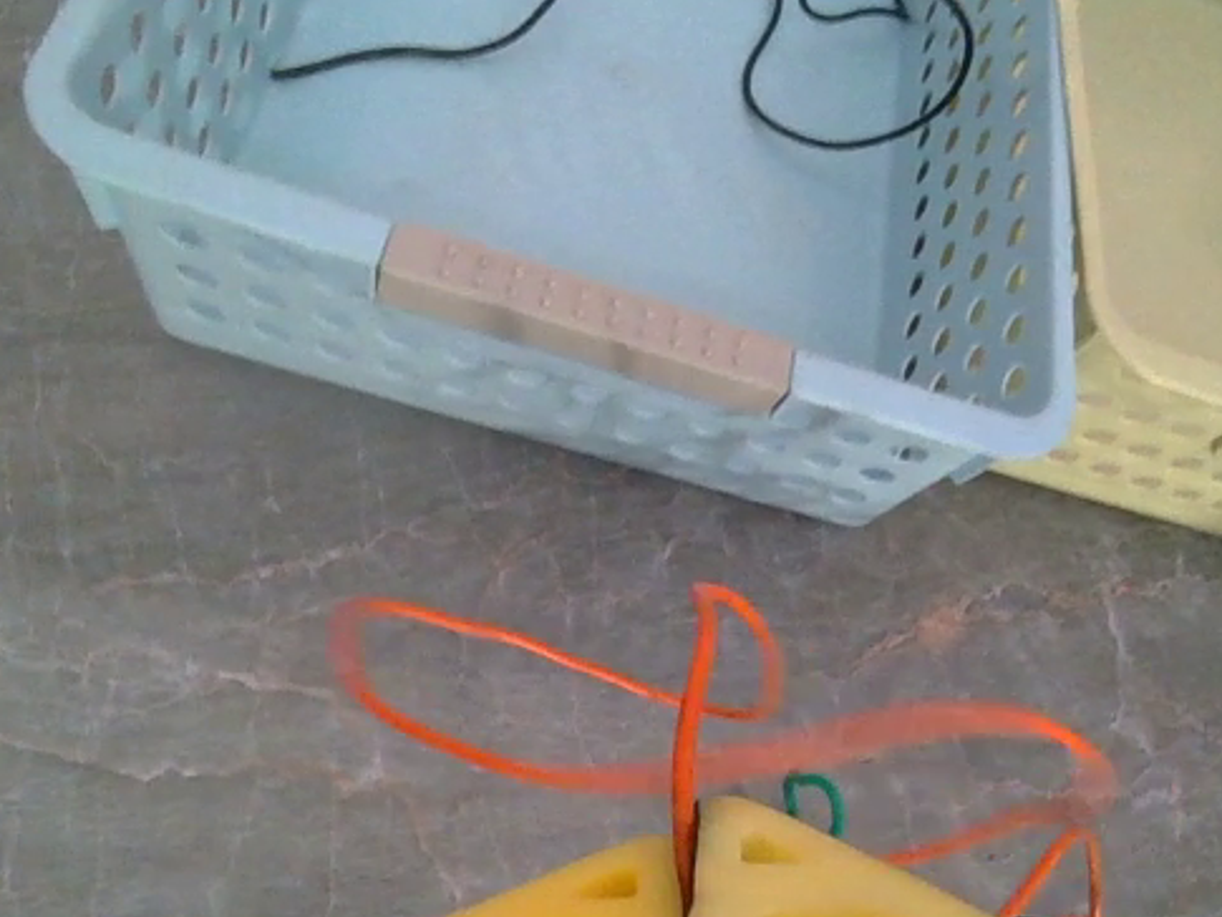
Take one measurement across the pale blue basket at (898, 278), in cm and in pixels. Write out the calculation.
Real span ≈ 21.2 cm
Opposite edges: (91, 205), (1069, 205)
Span in the image = 1069 - 91 = 978 px
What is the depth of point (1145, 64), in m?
0.402
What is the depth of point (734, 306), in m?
0.295
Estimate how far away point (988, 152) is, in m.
0.274
